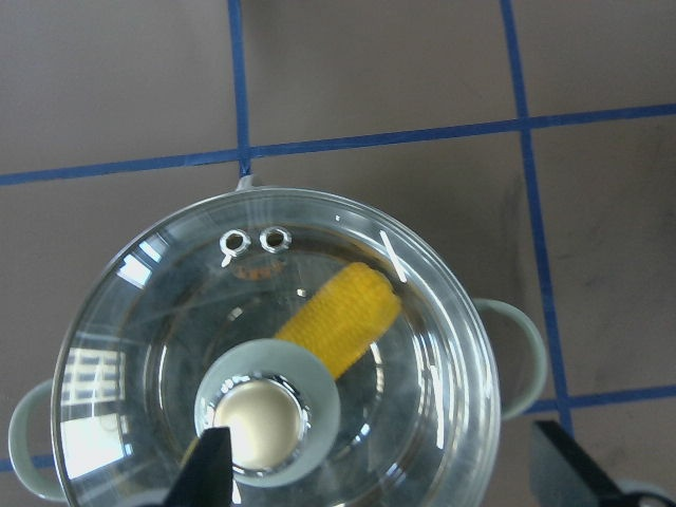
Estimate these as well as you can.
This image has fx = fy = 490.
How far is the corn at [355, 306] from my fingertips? Estimated at 6.0 inches.
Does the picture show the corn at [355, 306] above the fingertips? Yes.
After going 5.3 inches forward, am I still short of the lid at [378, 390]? Yes
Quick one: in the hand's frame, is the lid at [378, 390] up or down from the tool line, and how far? You'd move 2.4 inches down.
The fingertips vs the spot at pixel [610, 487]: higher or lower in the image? The fingertips are higher in the image.
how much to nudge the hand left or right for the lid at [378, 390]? About 0.6 inches to the right.
